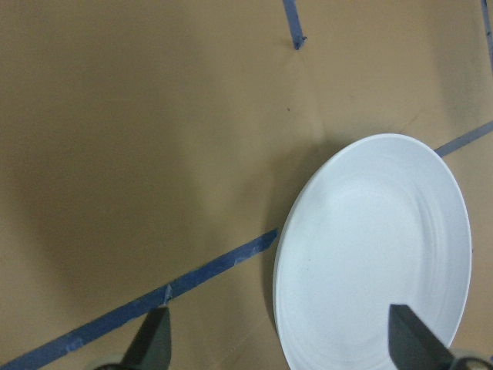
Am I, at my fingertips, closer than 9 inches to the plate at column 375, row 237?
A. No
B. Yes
B. Yes
